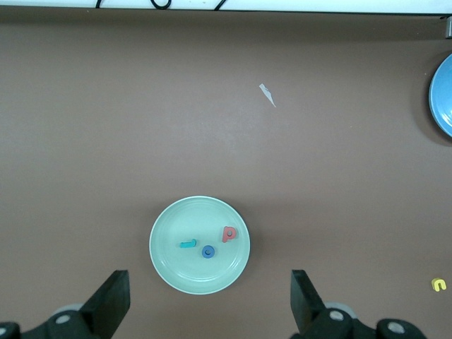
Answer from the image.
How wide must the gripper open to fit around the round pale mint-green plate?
19.7 centimeters
